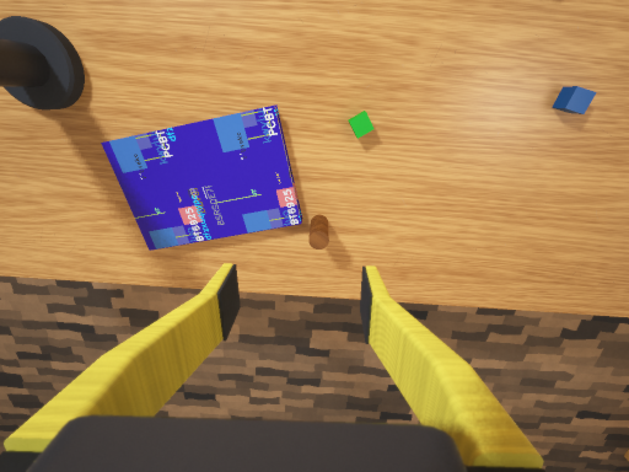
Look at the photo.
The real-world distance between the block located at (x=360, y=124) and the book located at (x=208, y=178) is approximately 7 in.
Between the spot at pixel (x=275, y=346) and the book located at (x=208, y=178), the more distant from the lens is the spot at pixel (x=275, y=346).
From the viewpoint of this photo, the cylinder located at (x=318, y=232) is 15 in away.
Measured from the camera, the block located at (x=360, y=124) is 14 in away.
